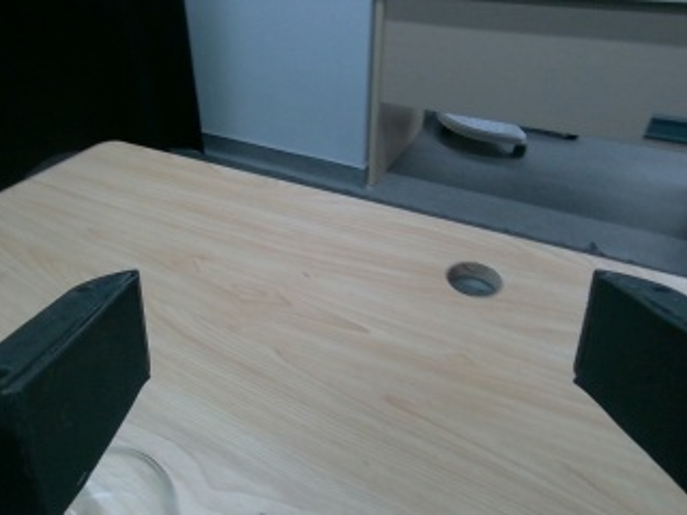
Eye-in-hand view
<question>Any idea how far the spot at pixel column 497, row 359 is from the spot at pixel column 222, row 247, in cm?</question>
<answer>About 27 centimetres</answer>
<question>the depth at the spot at pixel column 78, row 46, in cm?</question>
<answer>About 141 centimetres</answer>
<question>How far is it from the spot at pixel column 78, row 46 over to the spot at pixel column 318, row 99, in cm?</question>
<answer>About 79 centimetres</answer>
<question>Give me the direct distance from the spot at pixel column 559, row 39 to the spot at pixel column 531, row 134. Answer in cm.</question>
<answer>About 91 centimetres</answer>
<question>Find out if the spot at pixel column 531, row 134 is farther than 100 centimetres from the camera
Yes or no?</question>
<answer>Yes</answer>
<question>Guess how far the spot at pixel column 559, row 39 is from the lens. Answer in cm.</question>
<answer>About 126 centimetres</answer>
